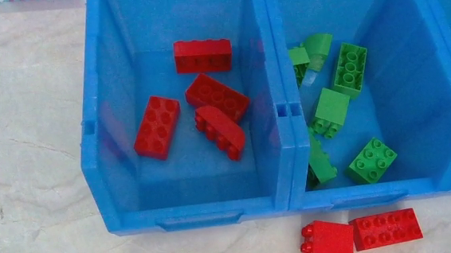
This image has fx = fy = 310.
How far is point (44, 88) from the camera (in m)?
0.35
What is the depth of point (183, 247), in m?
0.31
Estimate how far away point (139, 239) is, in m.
0.31
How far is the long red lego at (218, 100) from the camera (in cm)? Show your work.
Physical size ≈ 6.7 cm
Endpoints: (191, 85), (244, 114)
Size in the image = sqrt((244 - 191)^2 + (114 - 85)^2) = 60 px
Distance = focal length * physical size / size in the image = 310 * 6.7 / 60 = 34.6 cm
